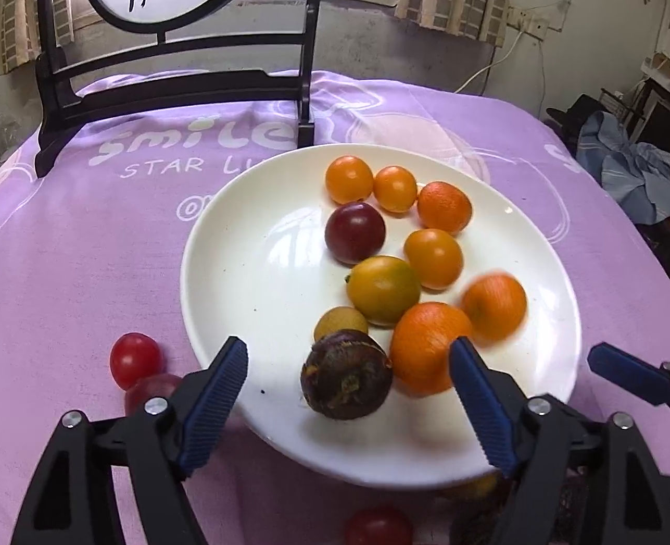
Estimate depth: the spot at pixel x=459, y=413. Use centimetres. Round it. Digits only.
15
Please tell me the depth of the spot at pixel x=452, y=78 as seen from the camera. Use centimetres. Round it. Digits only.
88
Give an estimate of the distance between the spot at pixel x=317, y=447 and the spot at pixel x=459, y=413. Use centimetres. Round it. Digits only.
8
